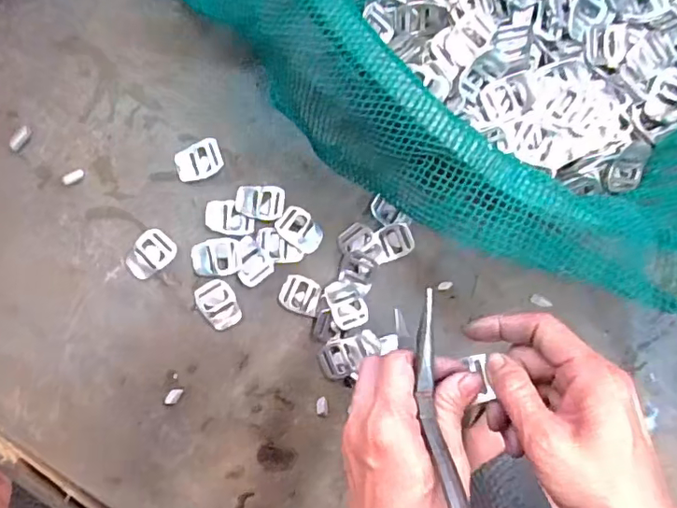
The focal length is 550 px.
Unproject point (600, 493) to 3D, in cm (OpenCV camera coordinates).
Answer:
(11.7, 10.7, 25.4)

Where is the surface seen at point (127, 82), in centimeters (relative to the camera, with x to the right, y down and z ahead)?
(-17.5, -14.2, 44.0)

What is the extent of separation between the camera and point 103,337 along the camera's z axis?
422mm

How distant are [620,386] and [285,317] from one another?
0.251 meters

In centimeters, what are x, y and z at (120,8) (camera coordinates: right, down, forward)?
(-17.8, -20.0, 43.4)

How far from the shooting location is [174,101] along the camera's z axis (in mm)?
446

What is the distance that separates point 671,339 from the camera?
0.502 metres

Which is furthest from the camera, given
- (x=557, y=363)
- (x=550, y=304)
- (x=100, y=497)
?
(x=550, y=304)

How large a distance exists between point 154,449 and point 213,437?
1.81 inches

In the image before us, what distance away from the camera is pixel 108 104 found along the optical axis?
1.435ft

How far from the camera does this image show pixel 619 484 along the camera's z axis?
0.254 m

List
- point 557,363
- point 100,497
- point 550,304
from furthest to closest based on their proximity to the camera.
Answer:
point 550,304 > point 100,497 > point 557,363

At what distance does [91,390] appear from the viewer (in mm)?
417

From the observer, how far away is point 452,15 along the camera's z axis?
1.367 ft

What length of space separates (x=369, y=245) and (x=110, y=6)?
0.287m

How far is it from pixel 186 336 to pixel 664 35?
1.425ft

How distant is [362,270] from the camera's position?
452 millimetres

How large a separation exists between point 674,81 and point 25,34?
501 millimetres

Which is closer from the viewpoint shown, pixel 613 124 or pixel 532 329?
pixel 532 329

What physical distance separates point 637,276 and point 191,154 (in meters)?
0.326

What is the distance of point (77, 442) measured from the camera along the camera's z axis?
1.358 feet

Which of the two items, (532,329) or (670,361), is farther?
(670,361)

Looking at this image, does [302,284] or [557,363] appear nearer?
[557,363]
